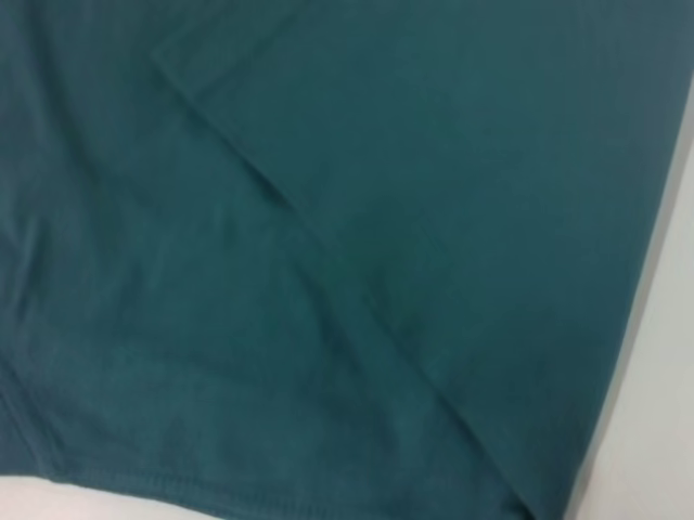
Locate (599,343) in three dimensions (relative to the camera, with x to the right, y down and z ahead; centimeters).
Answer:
(7.6, 2.5, 20.5)

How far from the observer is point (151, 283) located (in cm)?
22.2

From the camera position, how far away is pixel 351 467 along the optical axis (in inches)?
8.15

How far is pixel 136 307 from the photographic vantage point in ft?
0.72

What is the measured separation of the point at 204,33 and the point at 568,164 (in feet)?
0.43

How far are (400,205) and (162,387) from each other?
98mm

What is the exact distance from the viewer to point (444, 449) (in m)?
0.21

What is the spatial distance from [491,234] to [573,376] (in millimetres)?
51

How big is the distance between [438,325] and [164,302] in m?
0.09

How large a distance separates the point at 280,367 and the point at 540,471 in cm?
8.7

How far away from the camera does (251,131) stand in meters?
0.22

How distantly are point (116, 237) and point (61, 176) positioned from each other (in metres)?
0.03

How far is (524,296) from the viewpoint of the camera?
0.21m

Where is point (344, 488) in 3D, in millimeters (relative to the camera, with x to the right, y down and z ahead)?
(-3, 71, 207)

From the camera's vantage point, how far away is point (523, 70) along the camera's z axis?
0.709 feet

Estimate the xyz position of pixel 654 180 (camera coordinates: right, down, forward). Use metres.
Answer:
(0.095, -0.026, 0.209)

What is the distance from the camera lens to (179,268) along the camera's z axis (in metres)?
0.22

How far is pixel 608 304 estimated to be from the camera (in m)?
0.21
